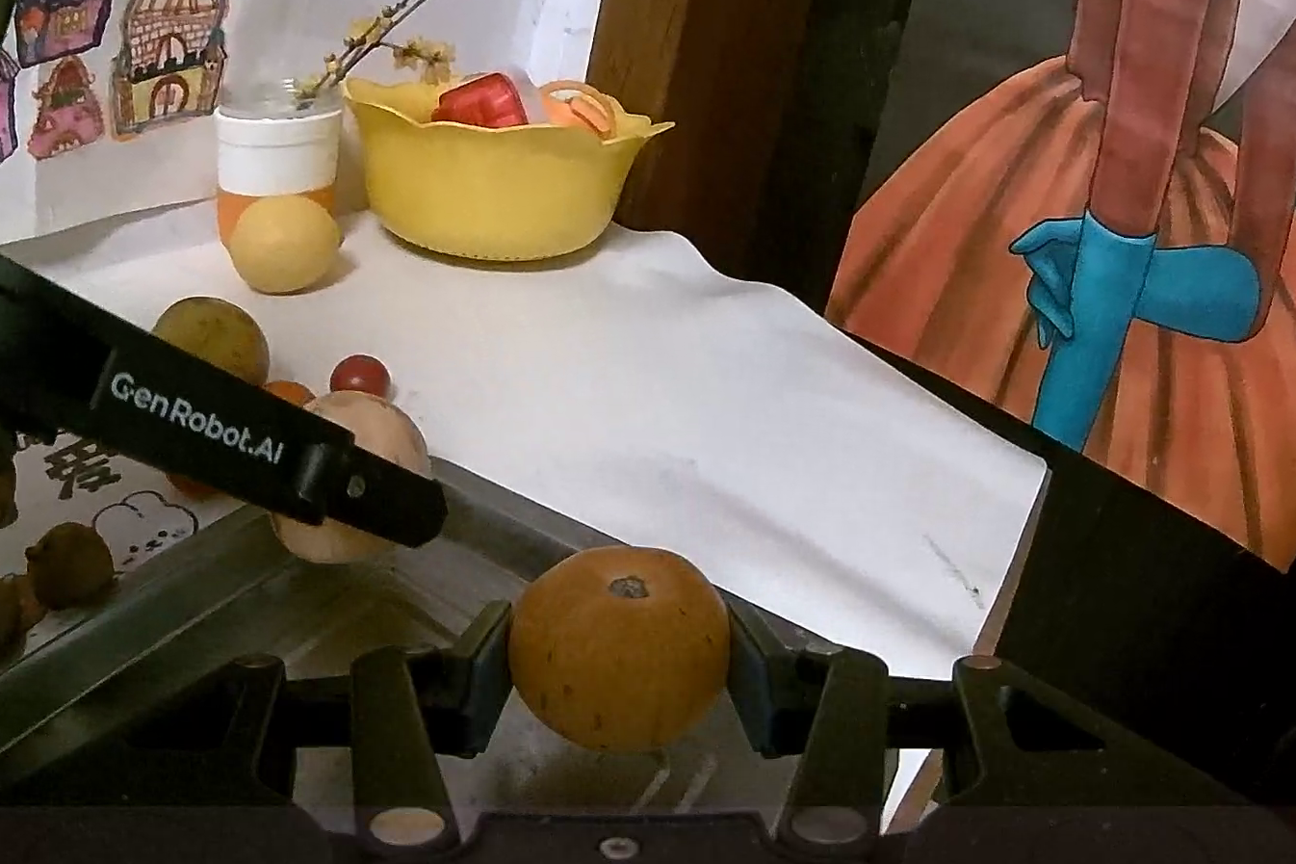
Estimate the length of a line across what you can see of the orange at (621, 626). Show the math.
Physical size ≈ 3.7 cm
Opposite edges: (609, 753), (629, 547)
Apparent size = √((629 − 609)² + (753 − 547)²) = 207 px
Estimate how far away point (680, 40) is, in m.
0.483
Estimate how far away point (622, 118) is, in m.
0.482
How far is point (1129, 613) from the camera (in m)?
0.621
